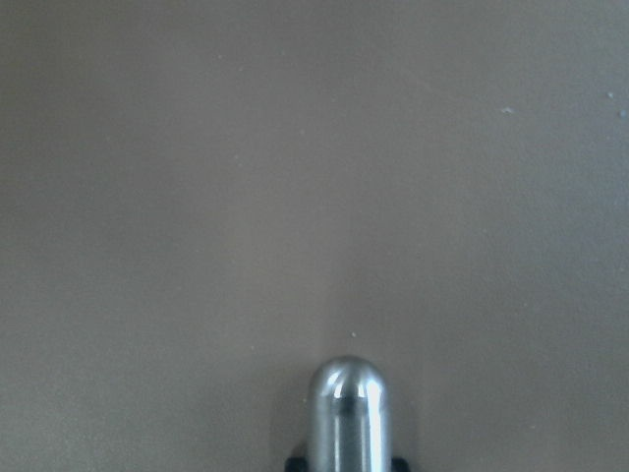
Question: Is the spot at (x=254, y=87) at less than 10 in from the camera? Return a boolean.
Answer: true

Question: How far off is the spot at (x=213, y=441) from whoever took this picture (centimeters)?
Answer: 15.0 cm.

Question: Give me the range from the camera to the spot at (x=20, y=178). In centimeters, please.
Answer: The depth is 14.9 cm.

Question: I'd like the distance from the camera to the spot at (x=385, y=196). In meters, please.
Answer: About 0.144 m from the camera.

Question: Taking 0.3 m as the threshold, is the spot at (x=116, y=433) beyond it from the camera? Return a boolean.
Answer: false

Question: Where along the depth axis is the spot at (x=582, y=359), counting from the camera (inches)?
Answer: It's 5.7 in away.

